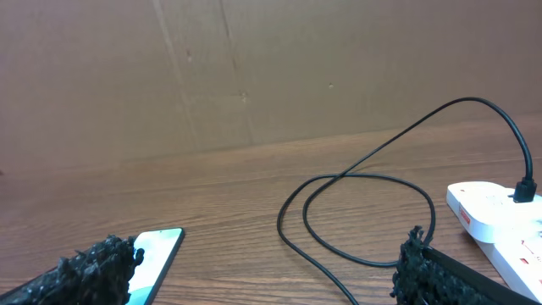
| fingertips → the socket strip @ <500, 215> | 27.3cm. |
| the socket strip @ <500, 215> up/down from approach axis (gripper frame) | 9.0cm down. |
